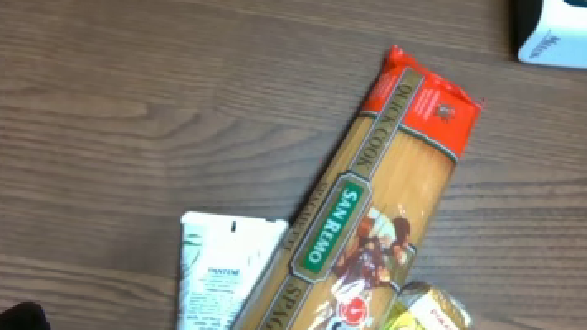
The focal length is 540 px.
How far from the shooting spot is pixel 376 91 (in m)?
0.402

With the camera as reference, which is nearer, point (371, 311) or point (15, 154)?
point (371, 311)

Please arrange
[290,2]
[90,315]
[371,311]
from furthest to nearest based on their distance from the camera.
[290,2]
[90,315]
[371,311]

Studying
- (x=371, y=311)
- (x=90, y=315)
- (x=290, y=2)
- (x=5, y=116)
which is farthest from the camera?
(x=290, y=2)

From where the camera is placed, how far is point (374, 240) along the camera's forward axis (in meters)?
0.343

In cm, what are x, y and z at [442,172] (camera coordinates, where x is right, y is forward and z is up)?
(10.8, 38.2, -0.5)

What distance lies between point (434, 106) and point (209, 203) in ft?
0.589

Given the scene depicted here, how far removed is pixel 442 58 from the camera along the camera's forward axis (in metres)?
0.440

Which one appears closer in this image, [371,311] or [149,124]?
[371,311]

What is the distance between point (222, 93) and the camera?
41.7 cm

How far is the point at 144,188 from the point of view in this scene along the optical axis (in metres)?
0.396

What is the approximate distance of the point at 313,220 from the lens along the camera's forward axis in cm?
35.3

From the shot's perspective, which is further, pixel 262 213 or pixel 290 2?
pixel 290 2

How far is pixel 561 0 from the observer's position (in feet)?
1.270

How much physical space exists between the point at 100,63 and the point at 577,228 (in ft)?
1.297

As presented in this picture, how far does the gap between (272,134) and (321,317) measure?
0.493 ft

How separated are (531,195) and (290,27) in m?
0.237

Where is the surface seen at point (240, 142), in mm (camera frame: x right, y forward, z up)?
(-39, 409, 17)

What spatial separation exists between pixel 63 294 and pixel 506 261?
1.053 feet

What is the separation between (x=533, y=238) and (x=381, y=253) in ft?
0.494

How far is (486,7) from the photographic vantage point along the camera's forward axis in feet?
1.492

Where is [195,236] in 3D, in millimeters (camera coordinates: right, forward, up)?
(-67, 378, -49)

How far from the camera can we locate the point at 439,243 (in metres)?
0.404
